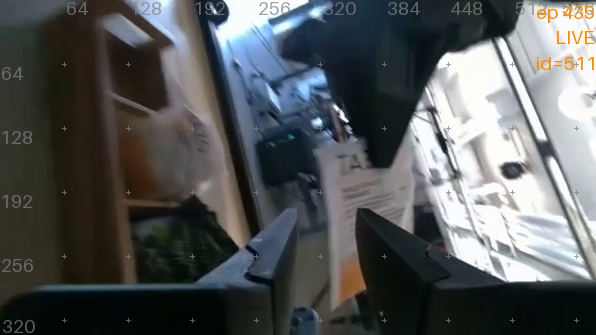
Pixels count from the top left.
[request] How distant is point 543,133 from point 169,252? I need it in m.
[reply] 4.09
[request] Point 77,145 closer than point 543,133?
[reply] Yep.
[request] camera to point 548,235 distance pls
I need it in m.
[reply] 3.46
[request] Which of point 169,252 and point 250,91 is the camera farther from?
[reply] point 250,91
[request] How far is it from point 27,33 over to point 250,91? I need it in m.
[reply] 3.36
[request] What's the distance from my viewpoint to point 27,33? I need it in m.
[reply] 0.21
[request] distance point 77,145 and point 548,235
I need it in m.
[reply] 4.50
